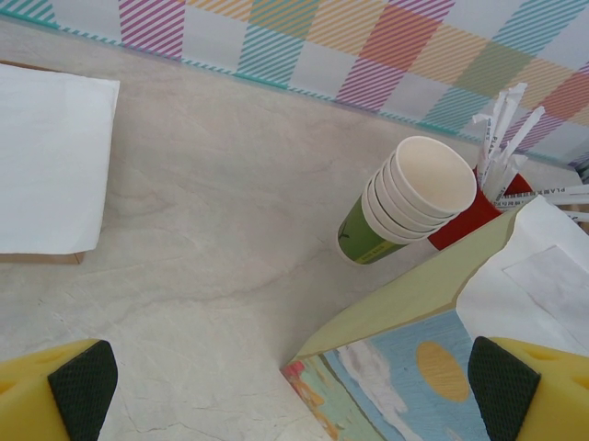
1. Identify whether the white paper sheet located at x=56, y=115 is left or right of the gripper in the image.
Aligning the TCP with the white paper sheet located at x=56, y=115 requires a shift to the left.
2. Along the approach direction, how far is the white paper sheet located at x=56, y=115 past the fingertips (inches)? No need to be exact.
Projected onto the approach axis, the distance from the fingertips to the white paper sheet located at x=56, y=115 comes to 12 inches.
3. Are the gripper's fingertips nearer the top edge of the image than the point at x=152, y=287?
No.
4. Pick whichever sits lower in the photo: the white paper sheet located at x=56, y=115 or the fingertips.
In the photo, the fingertips appear lower than the white paper sheet located at x=56, y=115.
